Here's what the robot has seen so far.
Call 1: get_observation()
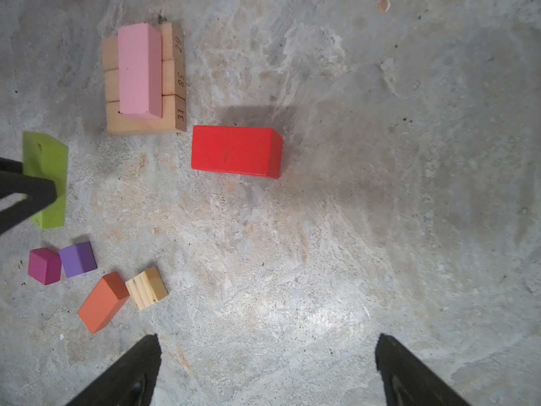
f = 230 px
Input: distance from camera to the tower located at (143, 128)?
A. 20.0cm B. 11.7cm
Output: A
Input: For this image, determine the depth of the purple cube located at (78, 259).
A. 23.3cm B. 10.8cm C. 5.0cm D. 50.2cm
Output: A
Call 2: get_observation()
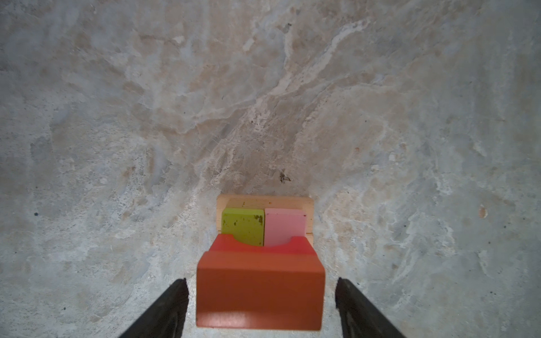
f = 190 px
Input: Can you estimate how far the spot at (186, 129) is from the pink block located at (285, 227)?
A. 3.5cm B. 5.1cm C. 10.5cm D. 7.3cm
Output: C
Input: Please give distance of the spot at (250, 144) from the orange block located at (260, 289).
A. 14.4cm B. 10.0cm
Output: B
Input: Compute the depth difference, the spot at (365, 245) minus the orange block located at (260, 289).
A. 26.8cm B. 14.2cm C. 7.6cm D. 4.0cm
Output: C
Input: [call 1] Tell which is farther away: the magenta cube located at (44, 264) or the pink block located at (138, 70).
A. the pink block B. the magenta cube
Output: B
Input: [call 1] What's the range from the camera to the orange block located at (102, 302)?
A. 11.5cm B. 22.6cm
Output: B
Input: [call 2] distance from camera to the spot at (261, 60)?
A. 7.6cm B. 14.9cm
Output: B
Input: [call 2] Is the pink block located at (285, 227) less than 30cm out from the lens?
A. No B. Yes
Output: B
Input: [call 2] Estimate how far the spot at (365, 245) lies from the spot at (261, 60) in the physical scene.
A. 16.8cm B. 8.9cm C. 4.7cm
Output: A
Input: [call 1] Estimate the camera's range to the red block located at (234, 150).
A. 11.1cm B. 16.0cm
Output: B
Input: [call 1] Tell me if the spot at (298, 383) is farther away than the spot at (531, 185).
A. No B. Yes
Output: B
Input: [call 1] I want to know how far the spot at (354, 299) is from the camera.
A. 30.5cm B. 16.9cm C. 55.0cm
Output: B
